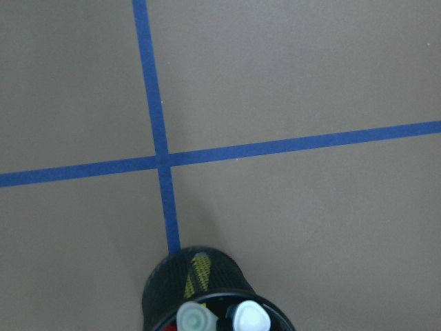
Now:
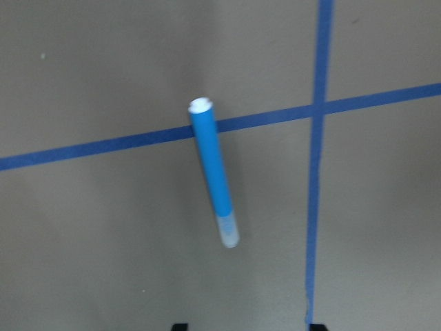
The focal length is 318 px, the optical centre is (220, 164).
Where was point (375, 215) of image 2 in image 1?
out of view
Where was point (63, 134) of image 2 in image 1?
[422, 110]
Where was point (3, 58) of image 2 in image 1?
[401, 42]
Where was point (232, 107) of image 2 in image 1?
out of view
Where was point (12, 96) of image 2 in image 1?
[396, 73]
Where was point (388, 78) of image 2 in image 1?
out of view
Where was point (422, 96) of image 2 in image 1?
out of view
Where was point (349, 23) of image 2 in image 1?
out of view
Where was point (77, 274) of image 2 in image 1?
[386, 277]
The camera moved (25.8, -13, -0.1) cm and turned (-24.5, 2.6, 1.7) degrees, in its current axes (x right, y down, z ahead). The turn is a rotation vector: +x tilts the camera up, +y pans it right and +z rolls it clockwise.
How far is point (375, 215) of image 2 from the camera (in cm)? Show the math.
Match in image 1: out of view, so can't triangulate
Estimated depth ≈ 29.8 cm
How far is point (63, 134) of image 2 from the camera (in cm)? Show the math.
Match in image 1: (422, 110)
Lens distortion: small
Corrected for the turn = (422, 110) rotated by (24.5, -2.6, -1.7) degrees = (434, -55)
Shift in x = 434 - 63 = 371 px
Pixels from centre = 434 - 220 = 214 px
Depth = (focal length · move right - pixels from centre · move ahead) / shift = (318 · 25.8 - 214 · (-0.1)) / 371 = (8204.4 - (-21.4)) / 371 = 8225.8 / 371 = 22.2 cm
